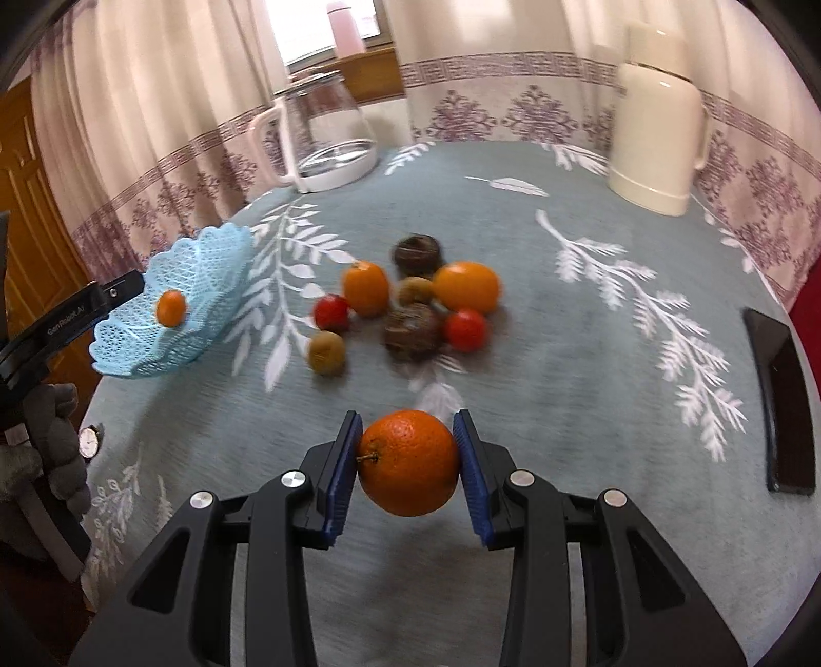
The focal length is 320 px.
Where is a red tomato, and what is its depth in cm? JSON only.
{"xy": [466, 327], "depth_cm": 18.3}
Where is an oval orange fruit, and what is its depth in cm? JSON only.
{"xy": [471, 286], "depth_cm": 19.7}
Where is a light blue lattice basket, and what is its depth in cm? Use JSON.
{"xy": [206, 267], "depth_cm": 31.5}
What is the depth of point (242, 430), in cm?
18.4
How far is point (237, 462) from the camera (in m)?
0.168
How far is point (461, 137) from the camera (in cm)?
51.8
